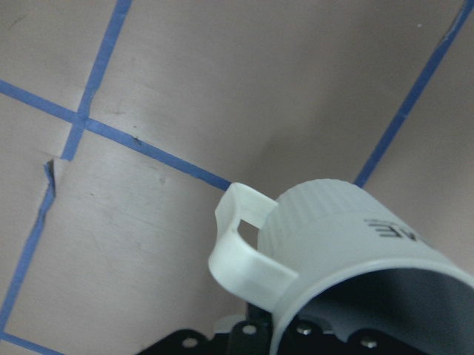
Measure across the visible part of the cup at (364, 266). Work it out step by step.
True size ≈ 8.6 cm
Opposite edges: (209, 266), (455, 266)
Size in the image = 455 − 209 = 246 px
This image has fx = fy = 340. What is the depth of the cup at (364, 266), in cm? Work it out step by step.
Distance = focal length × true size ÷ size in the image = 340 × 8.6 ÷ 246 = 11.9 cm
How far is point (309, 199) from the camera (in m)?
0.171
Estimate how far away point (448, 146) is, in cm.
30.0
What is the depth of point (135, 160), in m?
0.294
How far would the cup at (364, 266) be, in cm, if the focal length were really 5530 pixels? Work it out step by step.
Distance = focal length × true size ÷ size in the image = 5530 × 8.6 ÷ 246 = 193.3 cm
